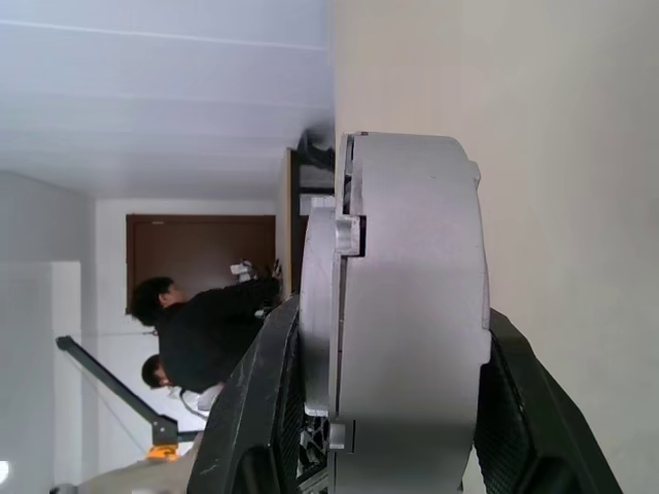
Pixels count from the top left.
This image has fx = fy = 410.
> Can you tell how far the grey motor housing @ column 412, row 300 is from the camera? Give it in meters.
0.069
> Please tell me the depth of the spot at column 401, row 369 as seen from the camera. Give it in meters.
0.069
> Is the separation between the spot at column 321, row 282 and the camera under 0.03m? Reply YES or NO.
NO
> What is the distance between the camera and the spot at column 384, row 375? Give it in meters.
0.069
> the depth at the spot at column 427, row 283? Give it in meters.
0.069
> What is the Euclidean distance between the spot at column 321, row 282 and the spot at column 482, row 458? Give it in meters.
0.044
